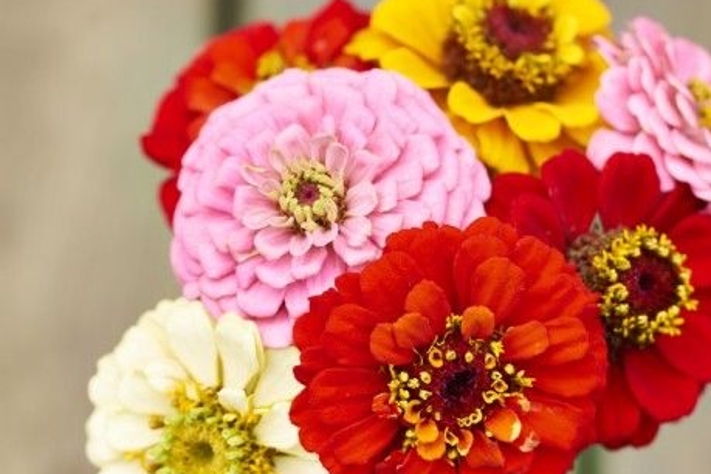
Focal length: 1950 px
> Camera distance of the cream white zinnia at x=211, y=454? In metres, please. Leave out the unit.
0.460
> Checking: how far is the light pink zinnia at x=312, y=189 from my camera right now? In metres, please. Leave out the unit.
0.446
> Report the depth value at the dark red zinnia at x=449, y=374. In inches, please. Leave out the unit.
17.4
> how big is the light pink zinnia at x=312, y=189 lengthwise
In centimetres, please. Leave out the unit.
7.0
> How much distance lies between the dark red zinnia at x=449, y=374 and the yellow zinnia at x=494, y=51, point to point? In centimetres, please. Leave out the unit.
8.5
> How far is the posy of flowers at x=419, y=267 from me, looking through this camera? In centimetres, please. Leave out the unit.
42.4
